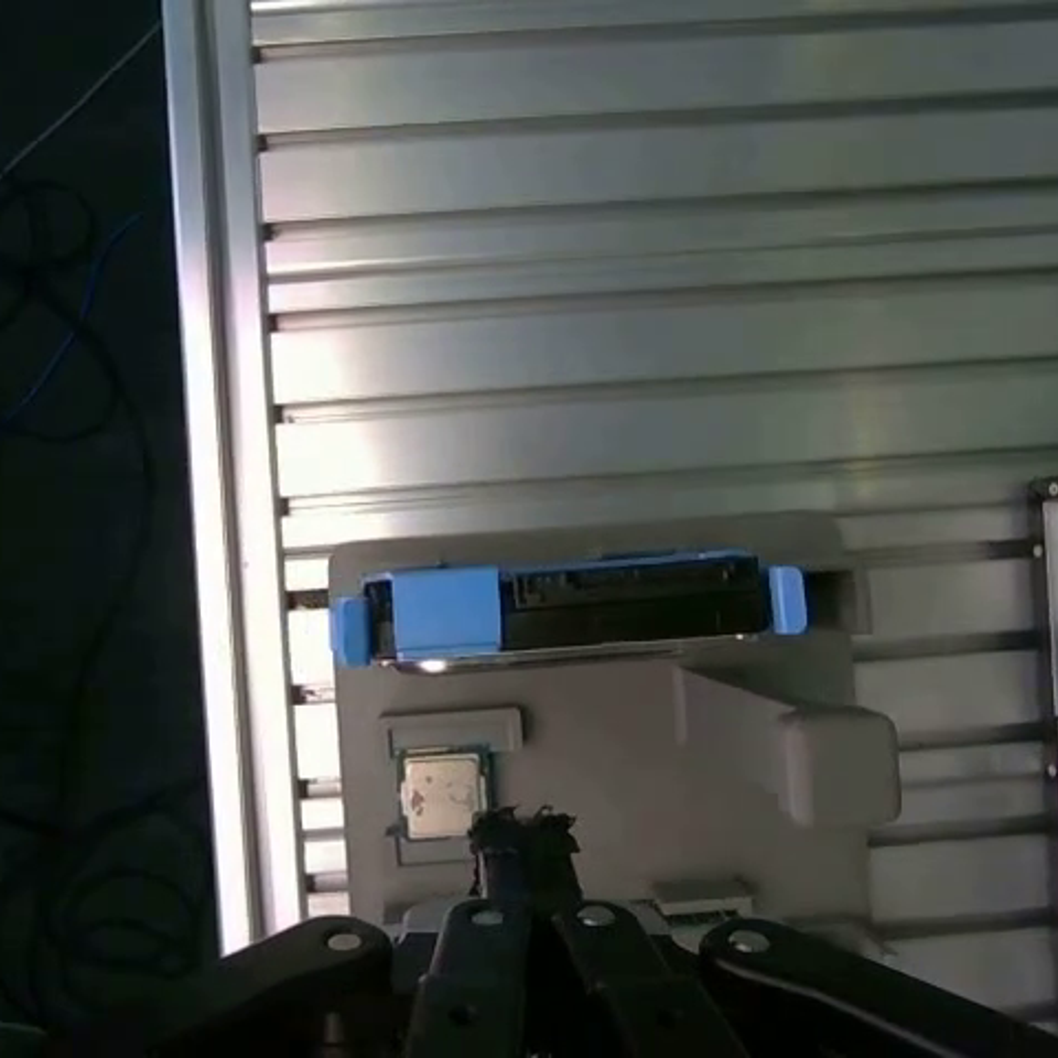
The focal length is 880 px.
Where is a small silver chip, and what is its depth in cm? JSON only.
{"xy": [444, 783], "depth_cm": 34.6}
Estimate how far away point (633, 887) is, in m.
0.359
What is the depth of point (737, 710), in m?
0.288
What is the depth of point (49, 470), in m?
1.177
